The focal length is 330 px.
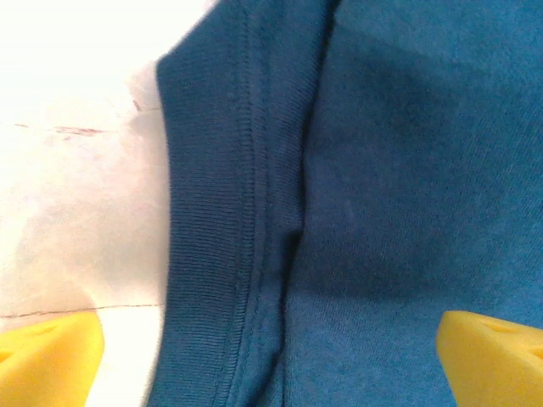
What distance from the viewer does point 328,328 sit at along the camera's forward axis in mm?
105

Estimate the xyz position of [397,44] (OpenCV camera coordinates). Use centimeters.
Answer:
(3.3, -4.1, 8.4)

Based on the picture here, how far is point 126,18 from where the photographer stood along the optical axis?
7.7 centimetres

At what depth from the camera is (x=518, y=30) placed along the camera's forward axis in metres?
0.084

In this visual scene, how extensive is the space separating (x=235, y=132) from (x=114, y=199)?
0.036m

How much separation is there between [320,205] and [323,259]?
0.016 m

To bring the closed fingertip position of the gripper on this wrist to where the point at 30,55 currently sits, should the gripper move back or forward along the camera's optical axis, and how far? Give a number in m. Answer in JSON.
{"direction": "back", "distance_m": 0.018}

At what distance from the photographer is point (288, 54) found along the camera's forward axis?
0.085 m

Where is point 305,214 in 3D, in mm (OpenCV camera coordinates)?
(11, 3, 96)

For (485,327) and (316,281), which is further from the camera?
(316,281)

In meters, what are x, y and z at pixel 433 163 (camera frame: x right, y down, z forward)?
(0.047, -0.012, 0.092)

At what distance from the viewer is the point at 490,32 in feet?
0.278

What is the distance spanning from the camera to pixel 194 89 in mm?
81

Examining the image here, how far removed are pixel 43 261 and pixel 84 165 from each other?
0.028 metres

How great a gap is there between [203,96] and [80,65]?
0.029 metres

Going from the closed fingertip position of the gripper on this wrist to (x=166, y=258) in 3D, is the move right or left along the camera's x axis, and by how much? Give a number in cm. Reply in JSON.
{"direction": "left", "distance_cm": 2.9}

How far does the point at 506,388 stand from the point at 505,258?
45 millimetres

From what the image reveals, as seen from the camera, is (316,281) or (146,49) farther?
(316,281)

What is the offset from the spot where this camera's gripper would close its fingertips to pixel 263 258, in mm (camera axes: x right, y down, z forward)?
(-2, -20, 1)

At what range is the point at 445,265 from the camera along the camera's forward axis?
101 millimetres

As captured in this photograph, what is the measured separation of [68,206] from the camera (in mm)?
84

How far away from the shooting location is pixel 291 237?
0.098m

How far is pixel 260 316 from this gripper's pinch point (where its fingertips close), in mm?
7

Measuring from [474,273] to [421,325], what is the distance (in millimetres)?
24
